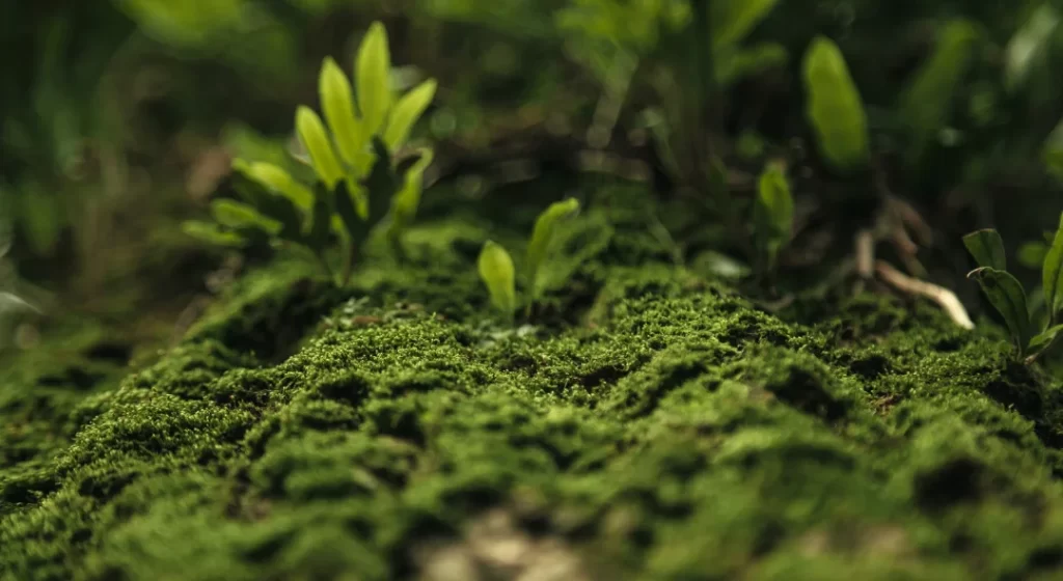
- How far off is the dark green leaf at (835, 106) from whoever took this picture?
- 21.6 cm.
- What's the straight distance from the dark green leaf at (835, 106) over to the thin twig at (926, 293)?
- 4.4 cm.
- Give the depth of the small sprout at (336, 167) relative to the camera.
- 19.7 cm.
